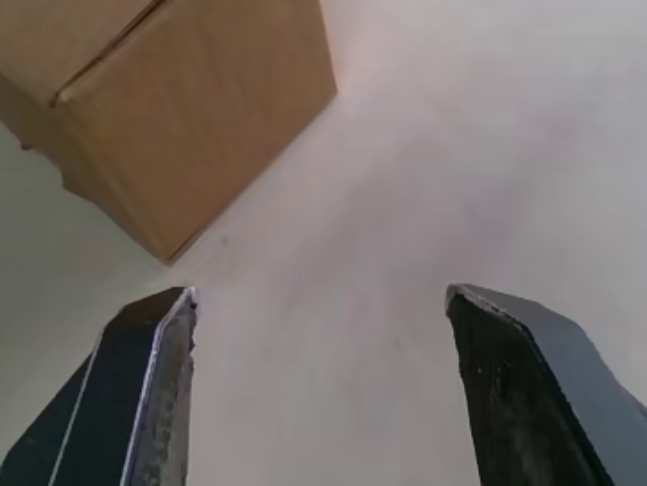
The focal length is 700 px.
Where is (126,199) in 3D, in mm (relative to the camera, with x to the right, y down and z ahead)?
(-41, -9, 148)

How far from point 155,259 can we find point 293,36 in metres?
0.061

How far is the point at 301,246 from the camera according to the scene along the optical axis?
0.167 m

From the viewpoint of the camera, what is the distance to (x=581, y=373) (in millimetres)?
67

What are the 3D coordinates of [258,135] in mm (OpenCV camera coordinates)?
(-15, -25, 170)

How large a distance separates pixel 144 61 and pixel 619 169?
0.106m

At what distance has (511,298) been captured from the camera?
9.1cm

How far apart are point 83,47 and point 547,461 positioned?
0.336ft

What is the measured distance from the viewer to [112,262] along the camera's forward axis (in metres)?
0.171

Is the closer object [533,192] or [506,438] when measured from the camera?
[506,438]

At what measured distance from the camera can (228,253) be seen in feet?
0.556

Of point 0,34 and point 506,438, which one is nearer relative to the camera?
point 506,438

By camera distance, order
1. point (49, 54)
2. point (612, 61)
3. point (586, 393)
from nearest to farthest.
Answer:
point (586, 393) < point (49, 54) < point (612, 61)

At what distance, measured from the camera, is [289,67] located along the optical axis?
0.164 m

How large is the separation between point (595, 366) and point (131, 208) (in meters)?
0.108

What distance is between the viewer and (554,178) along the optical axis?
16.4 centimetres

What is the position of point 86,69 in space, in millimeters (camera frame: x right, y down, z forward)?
(-41, -30, 123)

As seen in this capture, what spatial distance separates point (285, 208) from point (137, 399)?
111 millimetres

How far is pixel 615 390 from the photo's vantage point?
6.7cm

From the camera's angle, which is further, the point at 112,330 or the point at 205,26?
the point at 205,26

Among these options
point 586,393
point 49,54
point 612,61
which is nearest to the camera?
point 586,393

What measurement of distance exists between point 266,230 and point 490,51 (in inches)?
2.88

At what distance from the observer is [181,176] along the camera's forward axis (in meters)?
0.157
